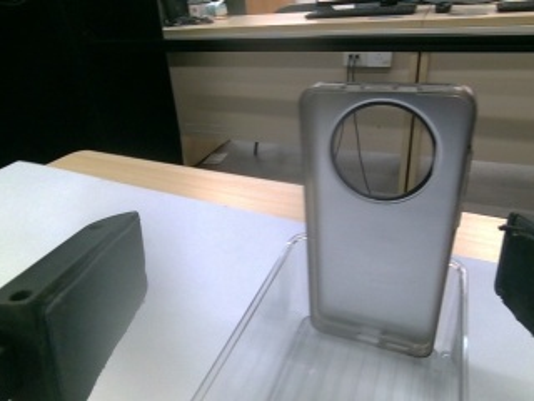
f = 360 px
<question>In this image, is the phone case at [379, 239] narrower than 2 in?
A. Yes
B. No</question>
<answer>B. No</answer>
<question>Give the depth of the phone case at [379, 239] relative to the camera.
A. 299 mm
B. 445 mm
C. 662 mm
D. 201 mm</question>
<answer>D. 201 mm</answer>
